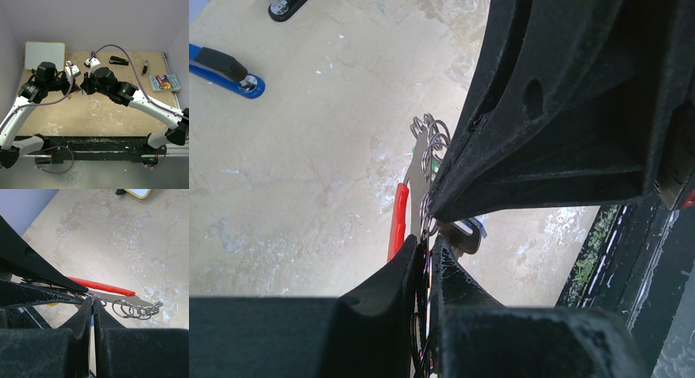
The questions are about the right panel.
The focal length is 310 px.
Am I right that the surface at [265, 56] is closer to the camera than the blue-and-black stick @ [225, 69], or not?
no
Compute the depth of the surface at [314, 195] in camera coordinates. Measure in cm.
43.6cm
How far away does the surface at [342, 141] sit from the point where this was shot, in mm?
453mm
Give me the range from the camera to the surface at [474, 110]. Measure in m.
0.097m
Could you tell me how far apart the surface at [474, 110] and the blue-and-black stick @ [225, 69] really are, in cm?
46.4cm
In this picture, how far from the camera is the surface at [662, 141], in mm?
74mm
